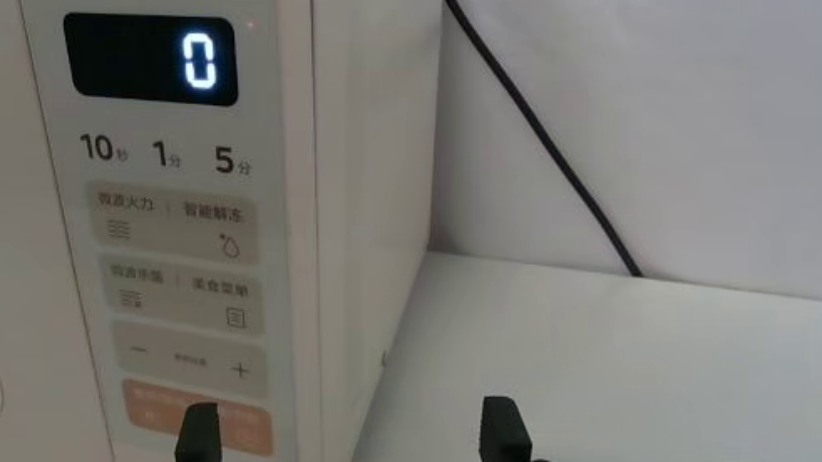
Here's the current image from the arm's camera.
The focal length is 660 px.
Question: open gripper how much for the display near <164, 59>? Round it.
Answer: 2cm

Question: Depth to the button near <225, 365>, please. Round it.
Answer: 22cm

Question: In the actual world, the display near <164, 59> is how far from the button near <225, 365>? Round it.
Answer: 10cm

